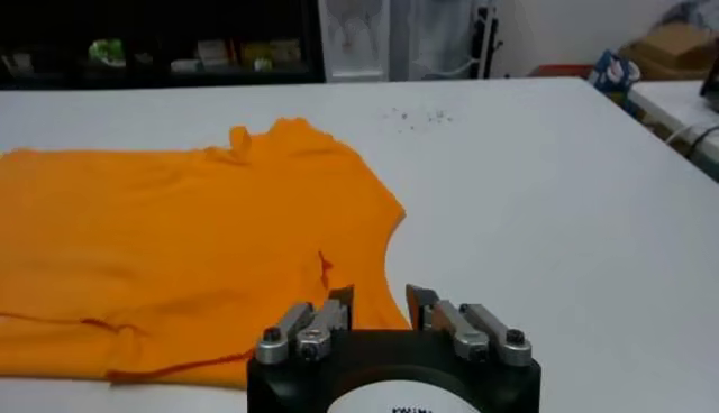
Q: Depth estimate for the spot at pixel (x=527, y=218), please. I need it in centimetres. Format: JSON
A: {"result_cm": 38.4}
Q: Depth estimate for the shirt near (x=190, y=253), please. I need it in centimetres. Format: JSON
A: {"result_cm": 35.7}
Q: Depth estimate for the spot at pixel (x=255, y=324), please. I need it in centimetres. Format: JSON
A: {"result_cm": 29.1}
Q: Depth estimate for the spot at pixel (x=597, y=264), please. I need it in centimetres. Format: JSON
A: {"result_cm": 33.1}
